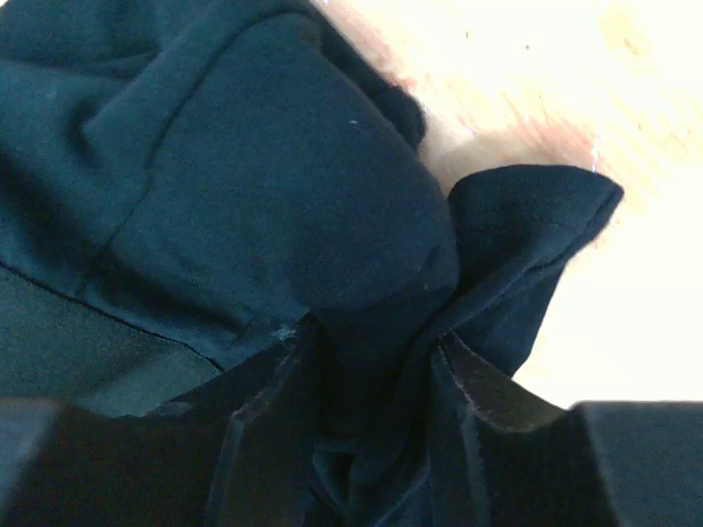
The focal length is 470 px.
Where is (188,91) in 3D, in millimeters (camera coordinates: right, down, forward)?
(-42, -45, 126)

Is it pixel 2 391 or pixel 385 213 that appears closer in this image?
pixel 385 213

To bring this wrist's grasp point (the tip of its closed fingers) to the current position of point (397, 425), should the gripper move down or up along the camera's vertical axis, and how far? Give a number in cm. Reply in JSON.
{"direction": "down", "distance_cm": 2.5}

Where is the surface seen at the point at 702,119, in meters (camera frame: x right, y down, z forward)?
(0.107, -0.044, 0.133)

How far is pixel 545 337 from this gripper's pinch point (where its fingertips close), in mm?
59

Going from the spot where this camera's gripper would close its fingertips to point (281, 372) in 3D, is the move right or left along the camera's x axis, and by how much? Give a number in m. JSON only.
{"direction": "left", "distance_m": 0.021}

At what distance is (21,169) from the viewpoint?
0.454ft

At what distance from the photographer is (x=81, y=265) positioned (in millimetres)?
146

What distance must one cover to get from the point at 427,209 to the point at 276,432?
0.202 ft

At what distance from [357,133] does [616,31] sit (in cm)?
8.3

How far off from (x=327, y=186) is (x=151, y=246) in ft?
0.192

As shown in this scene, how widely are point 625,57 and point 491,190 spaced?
56mm

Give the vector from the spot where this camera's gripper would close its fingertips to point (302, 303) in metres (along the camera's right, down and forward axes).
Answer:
(-0.020, -0.008, -0.023)

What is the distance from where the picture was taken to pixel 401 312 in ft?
0.398

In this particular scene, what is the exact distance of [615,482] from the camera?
0.095 ft

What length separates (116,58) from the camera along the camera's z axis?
0.439ft

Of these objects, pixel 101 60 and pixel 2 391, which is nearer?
pixel 101 60

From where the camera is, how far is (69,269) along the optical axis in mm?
146

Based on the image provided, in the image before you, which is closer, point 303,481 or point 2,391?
point 303,481

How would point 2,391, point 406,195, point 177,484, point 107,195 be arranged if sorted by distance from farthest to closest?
point 2,391
point 107,195
point 406,195
point 177,484

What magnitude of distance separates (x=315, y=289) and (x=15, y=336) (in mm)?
100

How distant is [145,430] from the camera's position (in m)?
0.045

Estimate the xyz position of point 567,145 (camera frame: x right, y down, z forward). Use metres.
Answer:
(0.066, -0.036, 0.137)

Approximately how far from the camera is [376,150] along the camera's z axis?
11.7cm

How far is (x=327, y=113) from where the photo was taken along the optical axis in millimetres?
118

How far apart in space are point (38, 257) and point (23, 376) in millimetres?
43

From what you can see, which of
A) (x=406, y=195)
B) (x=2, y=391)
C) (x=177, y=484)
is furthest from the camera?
(x=2, y=391)
